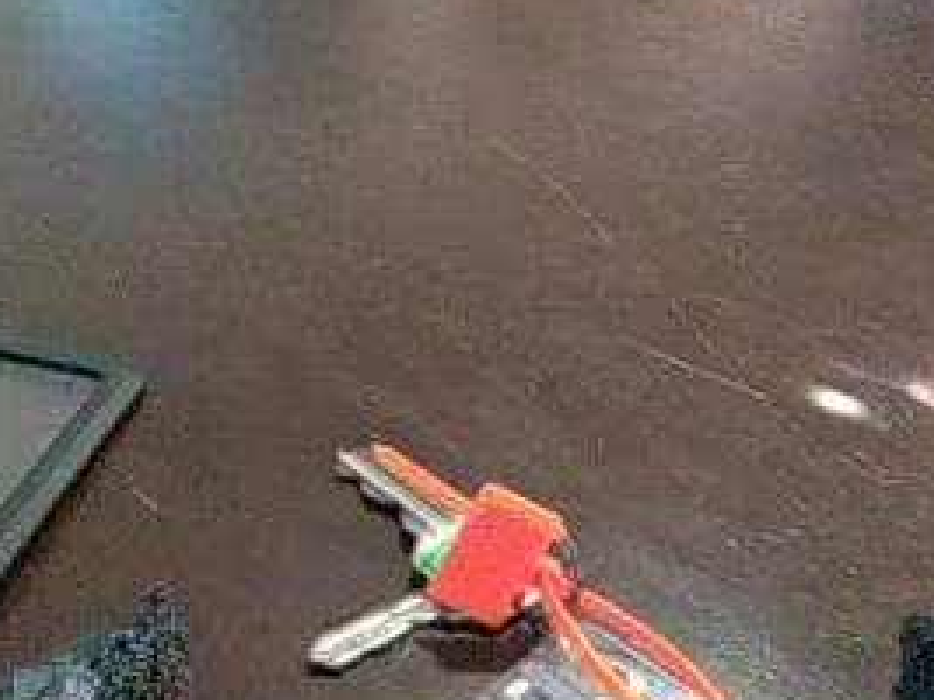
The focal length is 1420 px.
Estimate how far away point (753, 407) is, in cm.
31.4
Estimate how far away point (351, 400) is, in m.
0.307
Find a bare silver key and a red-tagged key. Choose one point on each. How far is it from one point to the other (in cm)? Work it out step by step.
Bare silver key: at (379, 628), depth ≈ 25.2 cm
Red-tagged key: at (487, 575), depth ≈ 25.4 cm
Offset across the image ≈ 2.1 cm
Depth offset = 25.4 - 25.2 = 0.2 cm
Distance = √(offset across the image² + depth offset²) = √(2.1² + 0.2²) = 2.1 cm
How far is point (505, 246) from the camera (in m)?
0.356
